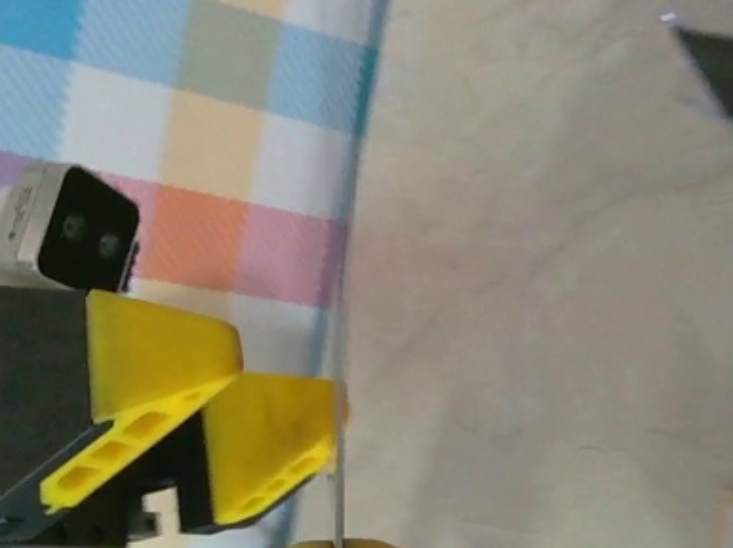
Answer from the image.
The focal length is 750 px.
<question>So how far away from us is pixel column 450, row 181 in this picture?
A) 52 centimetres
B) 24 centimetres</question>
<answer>A</answer>
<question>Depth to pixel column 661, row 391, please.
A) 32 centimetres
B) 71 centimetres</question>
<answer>A</answer>
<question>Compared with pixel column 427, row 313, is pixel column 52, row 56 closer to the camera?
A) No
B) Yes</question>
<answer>A</answer>
